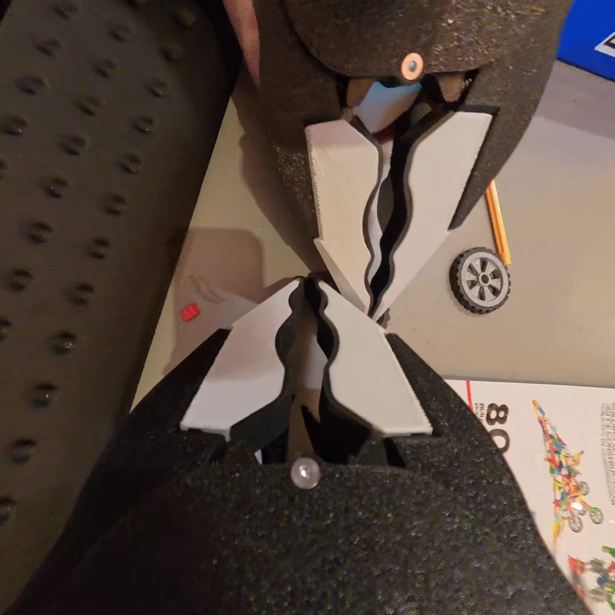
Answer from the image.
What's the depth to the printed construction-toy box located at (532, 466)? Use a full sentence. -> Measured from the camera, the printed construction-toy box located at (532, 466) is 171 mm away.
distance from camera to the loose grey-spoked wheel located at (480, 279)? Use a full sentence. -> Measured from the camera, the loose grey-spoked wheel located at (480, 279) is 177 mm away.
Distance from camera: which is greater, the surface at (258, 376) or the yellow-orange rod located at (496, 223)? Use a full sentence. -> Between the surface at (258, 376) and the yellow-orange rod located at (496, 223), the object deeper in the scene is the yellow-orange rod located at (496, 223).
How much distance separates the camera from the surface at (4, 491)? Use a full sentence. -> The distance between the lens and the surface at (4, 491) is 99 mm.
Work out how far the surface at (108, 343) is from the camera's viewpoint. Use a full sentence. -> In camera coordinates, the surface at (108, 343) has a depth of 113 mm.
